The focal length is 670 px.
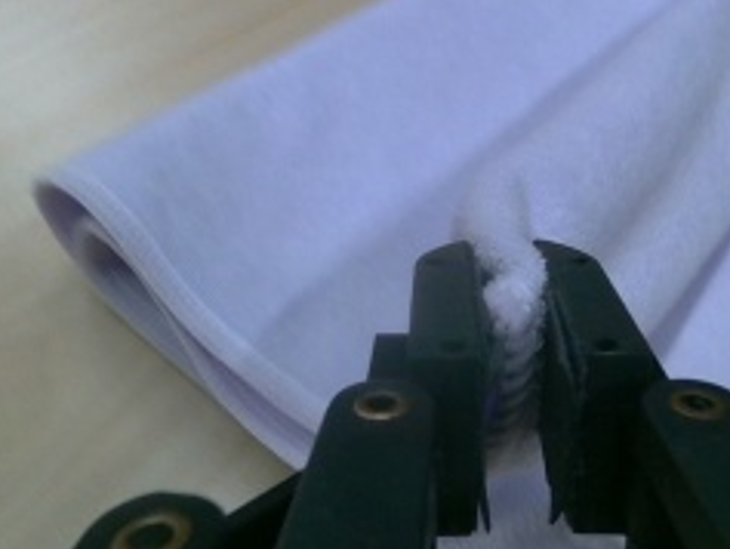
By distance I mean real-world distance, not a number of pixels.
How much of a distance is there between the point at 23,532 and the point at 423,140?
0.508ft

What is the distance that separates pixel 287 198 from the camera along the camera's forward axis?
199 mm

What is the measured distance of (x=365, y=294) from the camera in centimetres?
18.9

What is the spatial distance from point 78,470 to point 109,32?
0.594ft

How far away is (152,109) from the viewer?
252 mm

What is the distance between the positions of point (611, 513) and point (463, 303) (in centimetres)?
3.1

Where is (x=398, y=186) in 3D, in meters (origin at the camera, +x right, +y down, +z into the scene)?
(0.011, -0.028, 0.212)

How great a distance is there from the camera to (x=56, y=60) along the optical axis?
0.266 m

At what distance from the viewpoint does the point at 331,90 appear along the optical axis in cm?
22.1

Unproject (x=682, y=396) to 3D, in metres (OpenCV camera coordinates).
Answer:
(0.034, 0.013, 0.068)

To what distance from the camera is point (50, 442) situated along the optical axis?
179 mm

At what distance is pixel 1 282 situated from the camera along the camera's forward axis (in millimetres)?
206

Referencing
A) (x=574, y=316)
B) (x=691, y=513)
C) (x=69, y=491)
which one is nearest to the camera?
(x=691, y=513)

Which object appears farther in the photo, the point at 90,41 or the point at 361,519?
the point at 90,41

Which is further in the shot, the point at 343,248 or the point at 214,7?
the point at 214,7

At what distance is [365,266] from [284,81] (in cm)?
6.8

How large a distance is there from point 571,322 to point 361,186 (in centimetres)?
13.4

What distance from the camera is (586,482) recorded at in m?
0.075

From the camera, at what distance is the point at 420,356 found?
76 millimetres

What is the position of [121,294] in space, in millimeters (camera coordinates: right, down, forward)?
(-66, 5, 192)

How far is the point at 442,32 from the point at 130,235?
14.7cm

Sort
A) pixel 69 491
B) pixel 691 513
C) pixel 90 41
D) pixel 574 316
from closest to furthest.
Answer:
pixel 691 513, pixel 574 316, pixel 69 491, pixel 90 41
